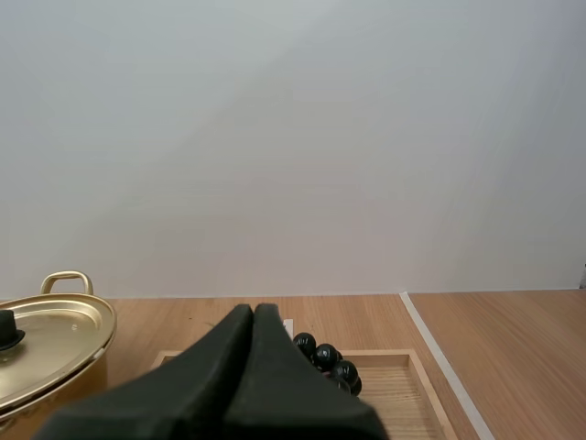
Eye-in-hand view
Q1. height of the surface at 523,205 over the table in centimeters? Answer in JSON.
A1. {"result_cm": 12.7}

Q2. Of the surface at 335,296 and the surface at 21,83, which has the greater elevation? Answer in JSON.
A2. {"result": "surface at 21,83"}

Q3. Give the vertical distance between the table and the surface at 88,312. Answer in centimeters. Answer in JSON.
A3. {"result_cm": 7.0}

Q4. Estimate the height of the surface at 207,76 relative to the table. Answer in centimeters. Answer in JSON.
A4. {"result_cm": 29.5}

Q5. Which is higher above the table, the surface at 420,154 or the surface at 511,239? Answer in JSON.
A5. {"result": "surface at 420,154"}

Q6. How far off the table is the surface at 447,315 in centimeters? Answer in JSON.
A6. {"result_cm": 0.0}

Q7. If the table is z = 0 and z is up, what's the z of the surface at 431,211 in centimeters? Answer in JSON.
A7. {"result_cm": 12.1}

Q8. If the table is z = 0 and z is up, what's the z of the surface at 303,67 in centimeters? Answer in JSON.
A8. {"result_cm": 30.2}

